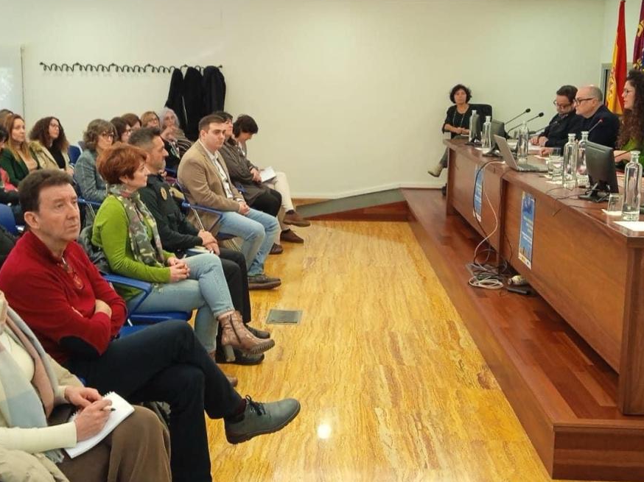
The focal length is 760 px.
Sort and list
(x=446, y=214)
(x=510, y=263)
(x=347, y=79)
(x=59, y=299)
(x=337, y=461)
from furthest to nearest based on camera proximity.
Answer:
(x=347, y=79) → (x=446, y=214) → (x=510, y=263) → (x=337, y=461) → (x=59, y=299)

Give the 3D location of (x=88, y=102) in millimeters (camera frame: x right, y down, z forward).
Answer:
(-2817, -1665, 8891)

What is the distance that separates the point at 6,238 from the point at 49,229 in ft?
4.77

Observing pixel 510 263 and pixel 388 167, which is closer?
pixel 510 263

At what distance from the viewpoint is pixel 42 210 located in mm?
2452

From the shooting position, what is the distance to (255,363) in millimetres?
4125

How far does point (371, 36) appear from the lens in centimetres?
882

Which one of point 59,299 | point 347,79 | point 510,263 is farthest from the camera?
point 347,79

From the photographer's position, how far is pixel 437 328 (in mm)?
4764

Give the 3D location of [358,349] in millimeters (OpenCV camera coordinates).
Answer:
(205, 619, 4377)

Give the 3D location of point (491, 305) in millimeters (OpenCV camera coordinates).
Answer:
(978, 368, 4486)

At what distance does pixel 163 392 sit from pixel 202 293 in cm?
103

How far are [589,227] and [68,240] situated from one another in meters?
2.26

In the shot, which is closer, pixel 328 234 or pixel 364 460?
pixel 364 460

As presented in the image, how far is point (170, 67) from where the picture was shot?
8.81 metres

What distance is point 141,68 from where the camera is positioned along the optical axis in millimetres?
8817

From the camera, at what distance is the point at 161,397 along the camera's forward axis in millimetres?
2597

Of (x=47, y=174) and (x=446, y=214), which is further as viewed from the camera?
(x=446, y=214)

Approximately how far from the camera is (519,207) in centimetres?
475

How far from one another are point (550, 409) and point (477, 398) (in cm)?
67

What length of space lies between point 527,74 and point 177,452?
24.4ft

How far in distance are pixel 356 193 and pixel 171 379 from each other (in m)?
6.84

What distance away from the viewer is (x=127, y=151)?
3.46 metres
